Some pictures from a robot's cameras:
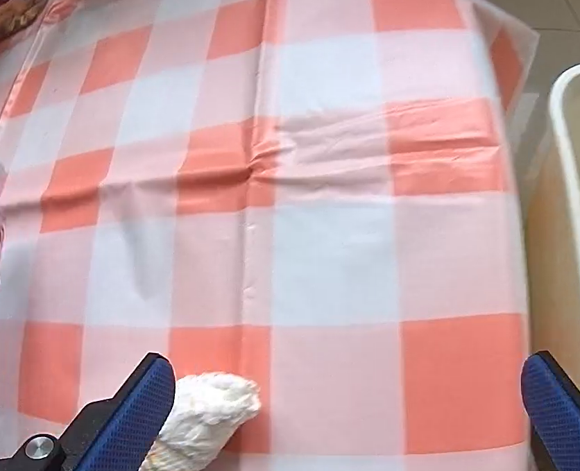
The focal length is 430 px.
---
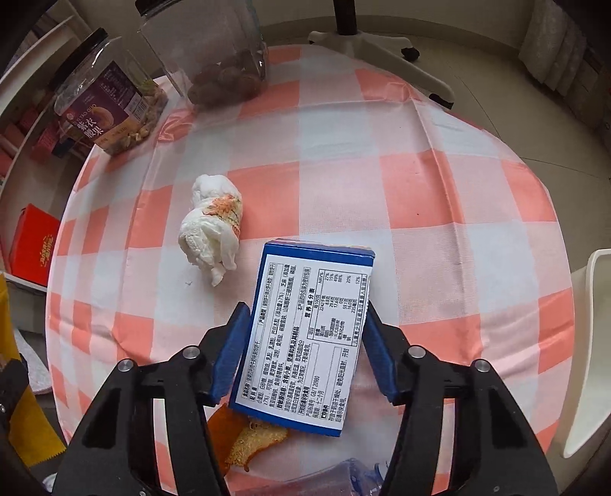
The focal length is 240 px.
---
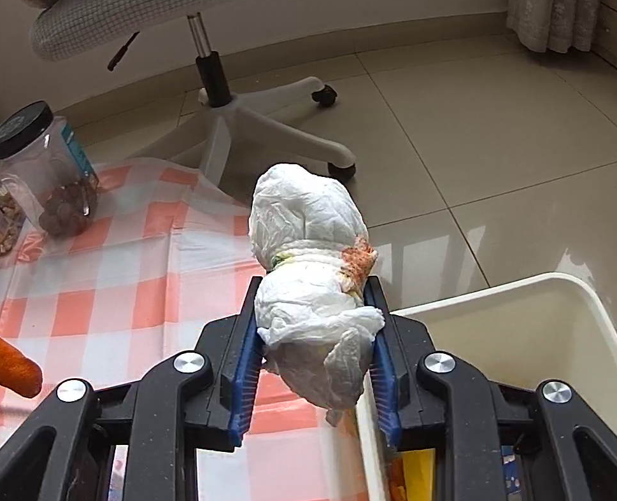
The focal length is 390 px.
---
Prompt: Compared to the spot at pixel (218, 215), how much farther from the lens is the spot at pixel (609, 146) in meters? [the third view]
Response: 0.283 m

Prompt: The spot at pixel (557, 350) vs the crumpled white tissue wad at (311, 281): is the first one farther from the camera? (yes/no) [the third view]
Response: yes

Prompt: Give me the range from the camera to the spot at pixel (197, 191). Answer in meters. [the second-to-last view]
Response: 0.135 m

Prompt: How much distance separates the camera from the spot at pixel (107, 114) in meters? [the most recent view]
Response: 1.228 m

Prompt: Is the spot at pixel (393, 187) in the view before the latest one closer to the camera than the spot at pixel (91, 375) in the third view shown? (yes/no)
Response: yes

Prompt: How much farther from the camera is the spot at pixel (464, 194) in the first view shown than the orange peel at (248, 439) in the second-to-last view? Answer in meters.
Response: 0.083 m

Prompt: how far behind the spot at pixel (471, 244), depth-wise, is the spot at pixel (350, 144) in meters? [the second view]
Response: 0.037 m

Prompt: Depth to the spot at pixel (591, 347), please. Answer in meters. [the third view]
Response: 0.281 m

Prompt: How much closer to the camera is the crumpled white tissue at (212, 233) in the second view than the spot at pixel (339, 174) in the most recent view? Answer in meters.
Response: 0.682 m

